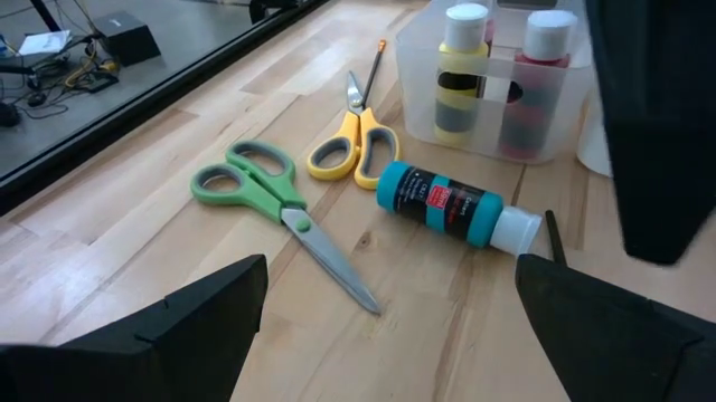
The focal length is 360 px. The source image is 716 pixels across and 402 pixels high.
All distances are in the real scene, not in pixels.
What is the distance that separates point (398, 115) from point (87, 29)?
4.011m

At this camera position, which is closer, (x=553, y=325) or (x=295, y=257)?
(x=553, y=325)

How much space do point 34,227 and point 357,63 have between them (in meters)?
0.352

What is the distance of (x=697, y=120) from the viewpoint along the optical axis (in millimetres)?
82

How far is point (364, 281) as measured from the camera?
224 millimetres

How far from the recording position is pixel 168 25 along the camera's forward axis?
3415mm

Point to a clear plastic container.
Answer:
(491, 78)

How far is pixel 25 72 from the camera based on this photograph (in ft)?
8.860

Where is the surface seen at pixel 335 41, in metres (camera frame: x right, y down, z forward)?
(-0.036, -0.221, 0.489)

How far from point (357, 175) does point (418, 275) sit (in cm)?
9.5

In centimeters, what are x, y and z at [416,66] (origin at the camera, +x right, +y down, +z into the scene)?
(4.2, -10.5, 27.3)

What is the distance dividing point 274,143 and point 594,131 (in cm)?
26.0

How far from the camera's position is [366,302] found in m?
0.211

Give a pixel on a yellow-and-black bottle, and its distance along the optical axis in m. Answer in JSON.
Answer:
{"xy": [461, 73], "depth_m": 0.253}

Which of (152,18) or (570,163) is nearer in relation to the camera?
(570,163)

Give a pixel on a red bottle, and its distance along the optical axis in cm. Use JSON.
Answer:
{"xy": [533, 84], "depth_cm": 23.3}

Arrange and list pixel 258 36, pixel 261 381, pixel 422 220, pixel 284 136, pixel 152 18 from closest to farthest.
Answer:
1. pixel 261 381
2. pixel 422 220
3. pixel 284 136
4. pixel 258 36
5. pixel 152 18

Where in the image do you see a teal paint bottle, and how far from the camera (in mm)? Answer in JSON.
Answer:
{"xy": [451, 203], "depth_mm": 220}

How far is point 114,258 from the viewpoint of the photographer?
0.252m

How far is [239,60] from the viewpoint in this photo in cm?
47.1

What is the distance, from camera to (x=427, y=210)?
22.8 cm
